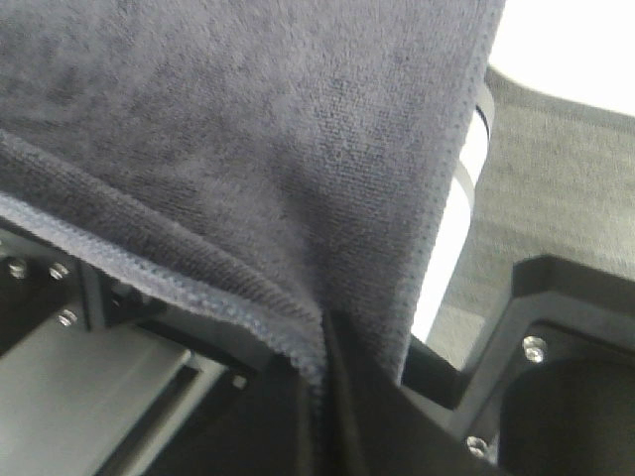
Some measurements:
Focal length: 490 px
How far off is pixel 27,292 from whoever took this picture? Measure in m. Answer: 0.313
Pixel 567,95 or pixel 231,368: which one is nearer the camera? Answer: pixel 567,95
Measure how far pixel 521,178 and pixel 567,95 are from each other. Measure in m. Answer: 1.025
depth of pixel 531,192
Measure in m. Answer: 1.156
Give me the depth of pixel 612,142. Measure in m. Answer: 1.051
